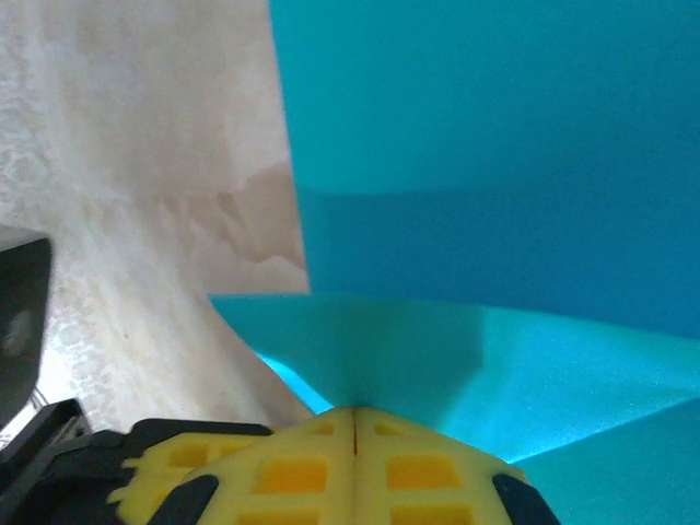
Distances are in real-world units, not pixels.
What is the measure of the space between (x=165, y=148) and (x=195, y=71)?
1.33 inches

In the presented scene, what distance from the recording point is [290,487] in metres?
0.07

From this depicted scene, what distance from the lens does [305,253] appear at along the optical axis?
0.11 metres

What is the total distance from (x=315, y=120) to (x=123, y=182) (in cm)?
12.0

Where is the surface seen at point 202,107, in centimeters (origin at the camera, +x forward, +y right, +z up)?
(12.4, -4.3, 4.6)

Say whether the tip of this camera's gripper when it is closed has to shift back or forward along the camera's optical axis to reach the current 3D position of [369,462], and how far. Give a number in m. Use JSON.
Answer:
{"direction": "back", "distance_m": 0.026}

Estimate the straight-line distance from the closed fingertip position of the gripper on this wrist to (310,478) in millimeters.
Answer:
23

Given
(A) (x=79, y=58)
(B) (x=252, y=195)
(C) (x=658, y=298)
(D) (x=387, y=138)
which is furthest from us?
(A) (x=79, y=58)

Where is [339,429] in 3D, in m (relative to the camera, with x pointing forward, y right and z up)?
(0.079, -0.002, -0.030)

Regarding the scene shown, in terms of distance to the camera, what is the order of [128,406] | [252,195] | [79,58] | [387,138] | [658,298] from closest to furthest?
1. [658,298]
2. [387,138]
3. [252,195]
4. [79,58]
5. [128,406]

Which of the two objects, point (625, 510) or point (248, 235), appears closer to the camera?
point (625, 510)

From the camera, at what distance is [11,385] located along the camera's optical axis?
9.8cm

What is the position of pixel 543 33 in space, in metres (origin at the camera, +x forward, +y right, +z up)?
(0.061, 0.028, 0.034)

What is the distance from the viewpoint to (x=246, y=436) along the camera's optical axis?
12.3 centimetres

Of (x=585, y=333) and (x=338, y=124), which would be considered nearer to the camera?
(x=585, y=333)

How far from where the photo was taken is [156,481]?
0.334 feet

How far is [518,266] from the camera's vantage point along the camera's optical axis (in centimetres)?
7.3

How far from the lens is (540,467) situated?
3.47 inches

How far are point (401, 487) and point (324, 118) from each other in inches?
2.92

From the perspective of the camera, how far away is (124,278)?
209mm

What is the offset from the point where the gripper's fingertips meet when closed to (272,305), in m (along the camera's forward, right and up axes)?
(0.009, -0.019, 0.026)

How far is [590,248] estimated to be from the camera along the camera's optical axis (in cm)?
6.6

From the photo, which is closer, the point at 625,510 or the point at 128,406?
the point at 625,510

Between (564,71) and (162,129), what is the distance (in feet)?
0.41

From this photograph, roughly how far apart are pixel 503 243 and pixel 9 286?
0.10 metres

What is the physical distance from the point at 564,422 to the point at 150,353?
194 millimetres

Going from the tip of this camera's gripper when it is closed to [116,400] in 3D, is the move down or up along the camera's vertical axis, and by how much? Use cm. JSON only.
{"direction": "down", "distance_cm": 5.4}
